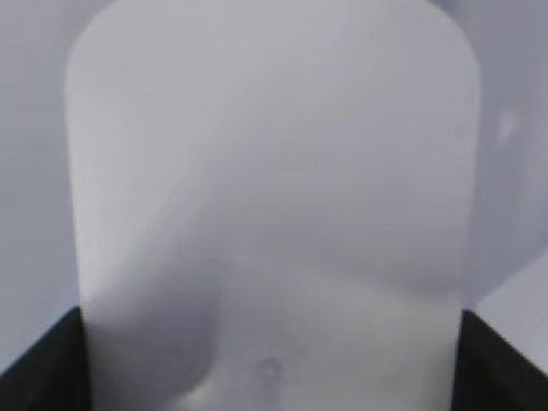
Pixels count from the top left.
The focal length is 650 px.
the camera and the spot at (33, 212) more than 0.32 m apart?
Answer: No
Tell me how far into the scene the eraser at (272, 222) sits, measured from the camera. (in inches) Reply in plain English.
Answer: From the viewpoint of this photo, the eraser at (272, 222) is 4.0 in away.
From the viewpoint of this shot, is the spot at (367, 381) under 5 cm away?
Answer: No
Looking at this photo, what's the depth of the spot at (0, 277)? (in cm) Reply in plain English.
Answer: The spot at (0, 277) sits 14.5 cm from the camera.
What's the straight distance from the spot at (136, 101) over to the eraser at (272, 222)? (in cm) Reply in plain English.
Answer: Taking depth into account, the spot at (136, 101) and the eraser at (272, 222) are 2.8 cm apart.
